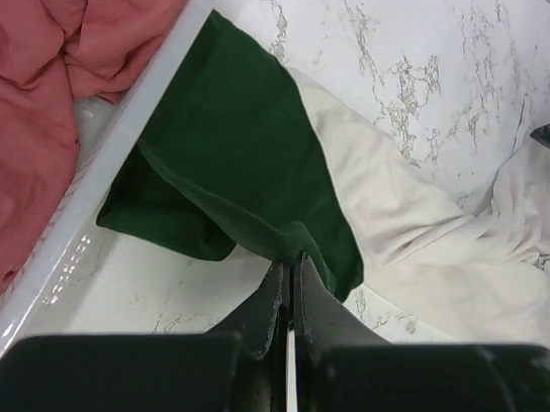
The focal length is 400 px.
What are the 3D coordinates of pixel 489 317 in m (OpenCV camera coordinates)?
(0.249, 0.129, 0.439)

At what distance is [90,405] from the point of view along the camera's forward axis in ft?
0.103

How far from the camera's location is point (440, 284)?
0.422 m

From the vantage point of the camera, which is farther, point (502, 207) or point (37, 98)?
point (502, 207)

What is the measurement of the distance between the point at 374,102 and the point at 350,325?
0.382 m

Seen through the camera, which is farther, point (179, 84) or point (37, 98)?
point (179, 84)

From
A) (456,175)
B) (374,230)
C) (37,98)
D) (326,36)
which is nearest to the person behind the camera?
(37,98)

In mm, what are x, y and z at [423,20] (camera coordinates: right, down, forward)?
(180, -225, 474)

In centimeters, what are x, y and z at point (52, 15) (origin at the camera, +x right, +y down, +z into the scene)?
(-15.1, -12.9, 27.8)

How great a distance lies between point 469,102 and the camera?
18.93 inches

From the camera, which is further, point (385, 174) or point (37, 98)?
point (385, 174)

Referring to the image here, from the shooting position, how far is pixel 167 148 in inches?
12.79

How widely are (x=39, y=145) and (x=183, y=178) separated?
10.1cm

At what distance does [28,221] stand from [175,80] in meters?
0.150

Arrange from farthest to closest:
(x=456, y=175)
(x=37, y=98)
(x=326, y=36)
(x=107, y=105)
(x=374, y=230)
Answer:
(x=456, y=175)
(x=326, y=36)
(x=374, y=230)
(x=107, y=105)
(x=37, y=98)

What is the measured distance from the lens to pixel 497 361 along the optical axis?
3.2 cm

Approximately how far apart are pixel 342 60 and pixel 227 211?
27.0 centimetres

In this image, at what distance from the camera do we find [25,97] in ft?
0.923

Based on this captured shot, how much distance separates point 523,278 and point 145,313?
1.435 ft

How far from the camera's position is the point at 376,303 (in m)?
0.390

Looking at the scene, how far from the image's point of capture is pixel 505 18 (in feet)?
1.742

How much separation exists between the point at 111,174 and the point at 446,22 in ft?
1.497

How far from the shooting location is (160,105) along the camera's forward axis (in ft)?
1.060
